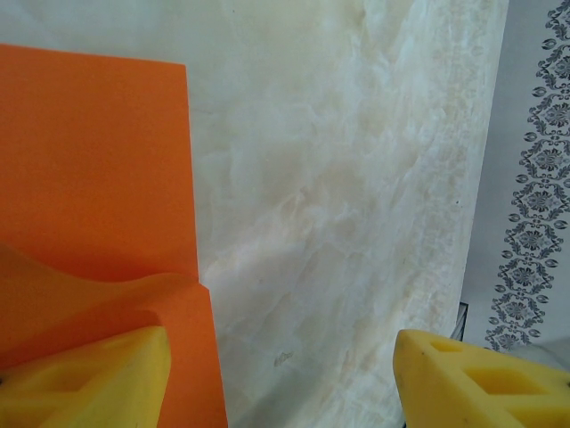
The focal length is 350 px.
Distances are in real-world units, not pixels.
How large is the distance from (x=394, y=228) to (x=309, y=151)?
120 millimetres

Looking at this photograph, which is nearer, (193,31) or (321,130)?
(193,31)

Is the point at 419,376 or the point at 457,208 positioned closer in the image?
the point at 419,376

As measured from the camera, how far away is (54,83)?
0.067m

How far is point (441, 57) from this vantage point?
24.9cm

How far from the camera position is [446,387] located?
0.066m

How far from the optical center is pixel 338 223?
0.564 feet

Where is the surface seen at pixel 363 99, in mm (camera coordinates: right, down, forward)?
(41, -57, 169)

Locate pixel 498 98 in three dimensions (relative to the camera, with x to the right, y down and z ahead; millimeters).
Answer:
(302, -163, 478)

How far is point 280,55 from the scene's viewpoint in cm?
11.7

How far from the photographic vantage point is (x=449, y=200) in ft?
1.144

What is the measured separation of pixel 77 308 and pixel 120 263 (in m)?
0.013

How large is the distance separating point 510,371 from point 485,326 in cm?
61.5

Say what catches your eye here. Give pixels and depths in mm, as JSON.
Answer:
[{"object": "orange paper", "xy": [89, 169], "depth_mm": 74}]

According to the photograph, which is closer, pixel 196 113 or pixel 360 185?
pixel 196 113

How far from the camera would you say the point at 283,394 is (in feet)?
0.527

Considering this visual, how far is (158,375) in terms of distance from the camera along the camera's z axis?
8.7 cm

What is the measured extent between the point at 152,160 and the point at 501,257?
596 millimetres
